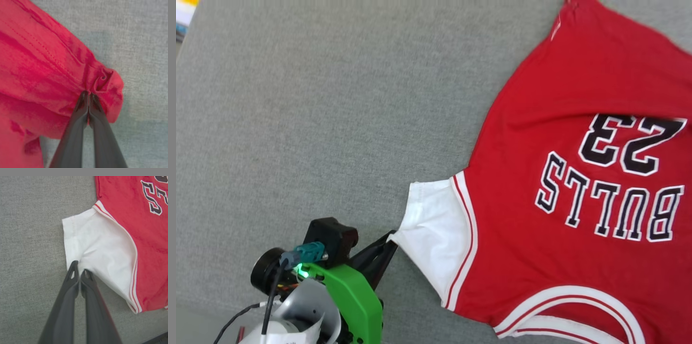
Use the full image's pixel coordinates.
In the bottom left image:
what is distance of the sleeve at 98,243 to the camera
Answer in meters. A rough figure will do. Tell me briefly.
The sleeve at 98,243 sits about 0.15 meters away.
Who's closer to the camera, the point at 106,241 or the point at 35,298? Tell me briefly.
The point at 35,298 is closer to the camera.
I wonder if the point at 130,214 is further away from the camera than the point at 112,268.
Yep.
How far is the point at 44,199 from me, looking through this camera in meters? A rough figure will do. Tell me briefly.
Looks like 0.15 meters.
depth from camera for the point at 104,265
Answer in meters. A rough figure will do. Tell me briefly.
About 0.14 meters.
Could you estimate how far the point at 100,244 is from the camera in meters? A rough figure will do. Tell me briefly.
Depth: 0.15 meters.
